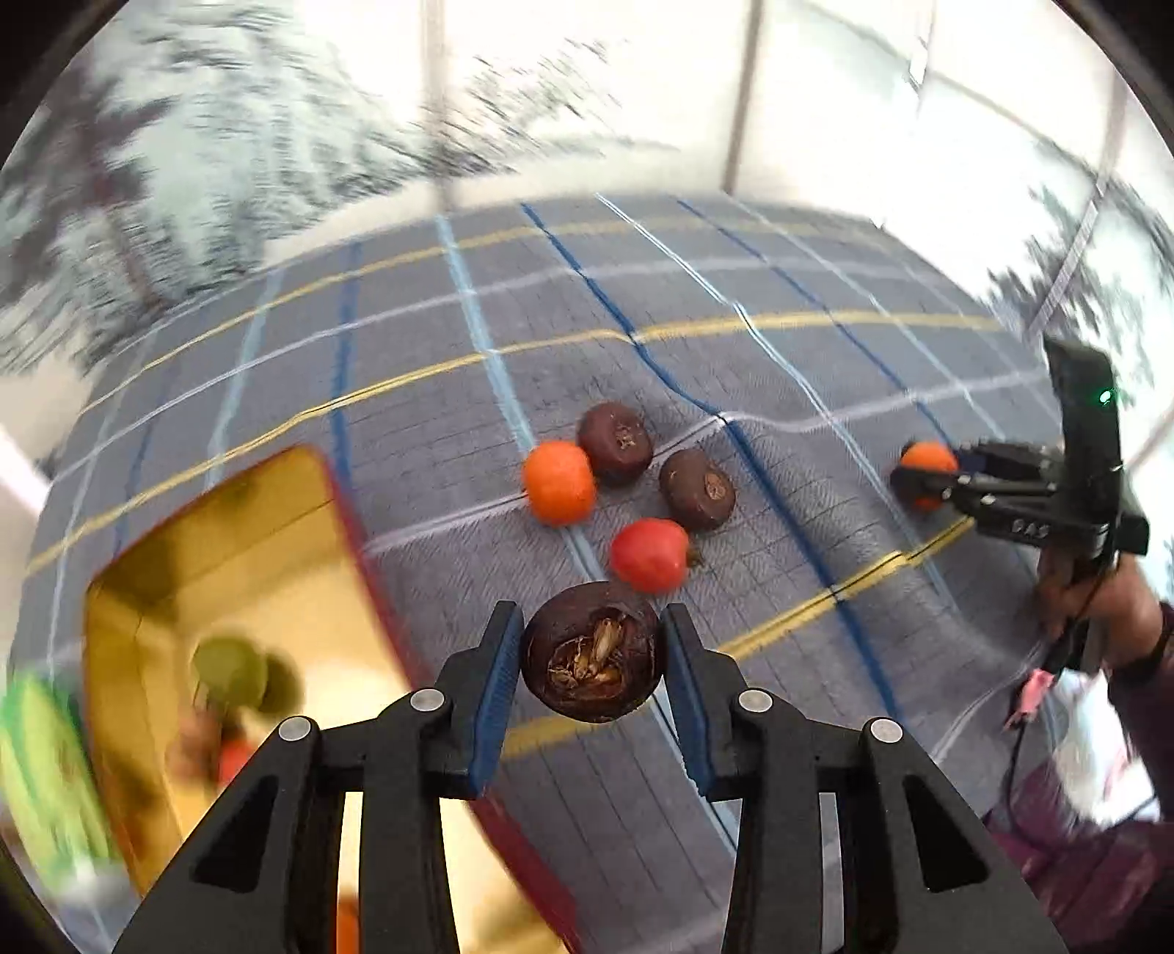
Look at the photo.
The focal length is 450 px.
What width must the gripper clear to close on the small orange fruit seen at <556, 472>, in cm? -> 3.0 centimeters
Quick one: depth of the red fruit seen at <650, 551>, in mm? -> 183 millimeters
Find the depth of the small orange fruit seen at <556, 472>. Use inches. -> 7.6 inches
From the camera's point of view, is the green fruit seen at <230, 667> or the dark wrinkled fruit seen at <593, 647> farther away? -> the green fruit
